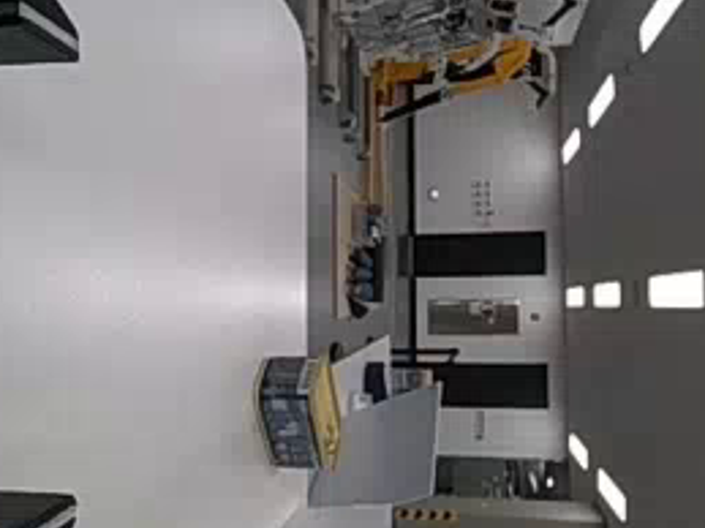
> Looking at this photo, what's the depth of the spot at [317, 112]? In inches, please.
162 inches
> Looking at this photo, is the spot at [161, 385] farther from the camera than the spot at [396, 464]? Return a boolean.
False
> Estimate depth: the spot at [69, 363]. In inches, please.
9 inches
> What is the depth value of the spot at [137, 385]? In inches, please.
11 inches
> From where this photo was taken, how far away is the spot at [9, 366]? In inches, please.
8 inches
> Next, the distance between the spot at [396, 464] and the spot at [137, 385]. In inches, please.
30 inches
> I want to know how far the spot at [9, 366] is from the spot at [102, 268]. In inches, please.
3 inches
